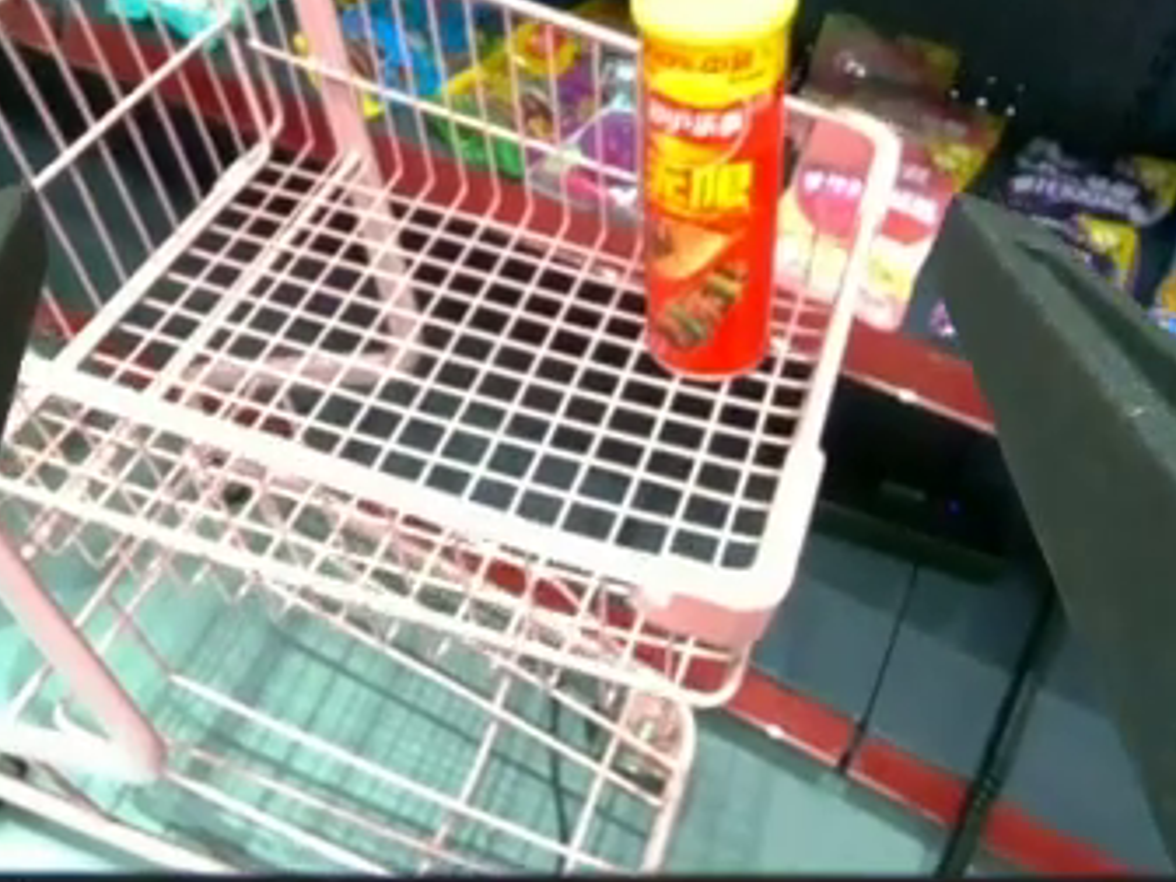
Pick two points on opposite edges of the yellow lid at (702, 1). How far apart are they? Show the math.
True span ≈ 7.0 cm
Edge pixels: (631, 1), (796, 1)
Span in pixels = 796 - 631 = 165 px
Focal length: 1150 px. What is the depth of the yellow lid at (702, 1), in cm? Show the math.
Depth = focal length · true span / span in pixels = 1150 · 7.0 / 165 = 48.8 cm
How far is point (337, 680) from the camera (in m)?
1.081
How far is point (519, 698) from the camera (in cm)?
105.2
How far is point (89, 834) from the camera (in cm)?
97.5
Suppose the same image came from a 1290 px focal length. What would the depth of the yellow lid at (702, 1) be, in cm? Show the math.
Depth = focal length · true span / span in pixels = 1290 · 7.0 / 165 = 54.7 cm
